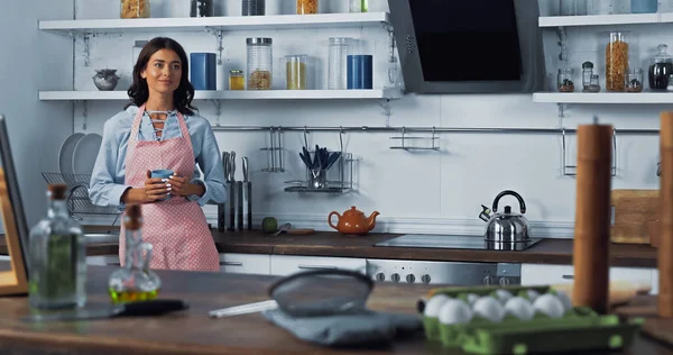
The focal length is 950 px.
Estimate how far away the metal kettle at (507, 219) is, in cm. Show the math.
Edges: (505, 190), (504, 242)
Actual span ≈ 22.9 cm
Apparent span = √((505 − 504)² + (242 − 190)²) = 52 px
Distance from the camera = focal length × actual span ÷ apparent span = 950 × 22.9 ÷ 52 = 418.4 cm
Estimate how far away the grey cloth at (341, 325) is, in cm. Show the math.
Edges: (267, 319), (422, 323)
Actual span ≈ 27.2 cm
Apparent span = √((422 − 267)² + (323 − 319)²) = 155 px
Distance from the camera = focal length × actual span ÷ apparent span = 950 × 27.2 ÷ 155 = 166.7 cm
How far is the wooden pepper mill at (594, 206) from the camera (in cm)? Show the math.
Edges: (594, 122), (590, 308)
Actual span ≈ 35.5 cm
Apparent span = √((594 − 590)² + (308 − 122)²) = 186 px
Distance from the camera = focal length × actual span ÷ apparent span = 950 × 35.5 ÷ 186 = 181.3 cm
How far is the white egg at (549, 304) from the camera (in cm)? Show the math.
Edges: (535, 298), (565, 312)
Actual span ≈ 5.7 cm
Apparent span = √((565 − 535)² + (312 − 298)²) = 33 px
Distance from the camera = focal length × actual span ÷ apparent span = 950 × 5.7 ÷ 33 = 164.1 cm
